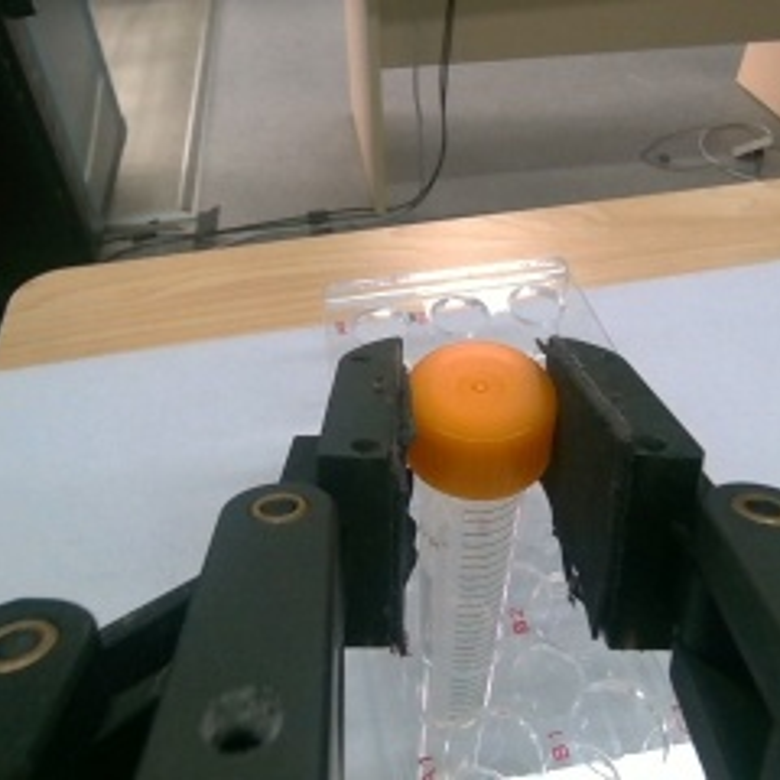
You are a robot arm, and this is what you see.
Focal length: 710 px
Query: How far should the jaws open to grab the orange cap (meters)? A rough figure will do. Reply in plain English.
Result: 0.02 metres, roughly.
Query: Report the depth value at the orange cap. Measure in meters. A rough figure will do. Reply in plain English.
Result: 0.10 metres.
